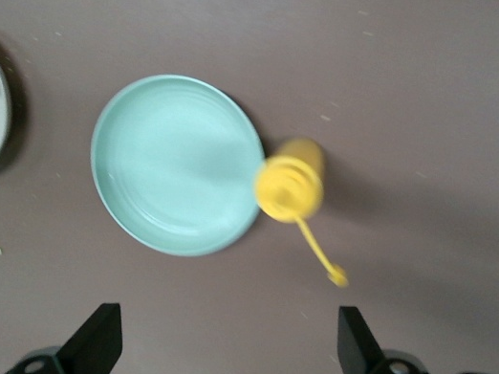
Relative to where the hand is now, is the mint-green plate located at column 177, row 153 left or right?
left
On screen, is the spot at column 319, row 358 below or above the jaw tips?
Below
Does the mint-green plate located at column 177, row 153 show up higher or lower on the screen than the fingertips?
Higher
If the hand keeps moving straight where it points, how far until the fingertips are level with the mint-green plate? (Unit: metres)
0.262
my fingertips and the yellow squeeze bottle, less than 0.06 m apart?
No
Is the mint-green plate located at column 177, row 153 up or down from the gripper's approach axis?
up
